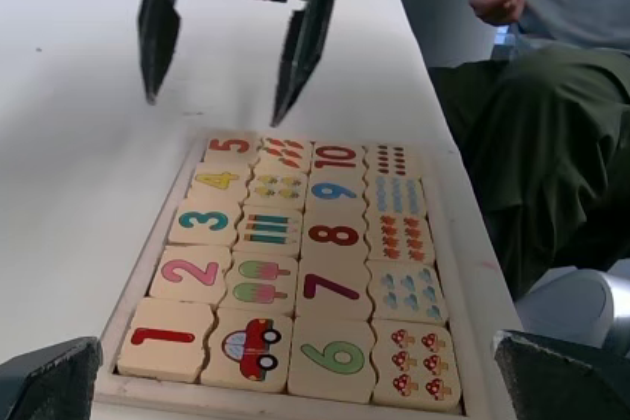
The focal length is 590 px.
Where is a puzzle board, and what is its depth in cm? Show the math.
Pixel: (292, 297)
Endpoints: (137, 262), (464, 298)
Apparent size = √((464 − 137)² + (298 − 262)²) = 329 px
Physical size ≈ 13.1 cm
Depth = focal length × physical size / apparent size = 590 × 13.1 / 329 = 23.5 cm
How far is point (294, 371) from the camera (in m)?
0.193
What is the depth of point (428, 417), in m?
0.182
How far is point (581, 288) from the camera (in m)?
0.422
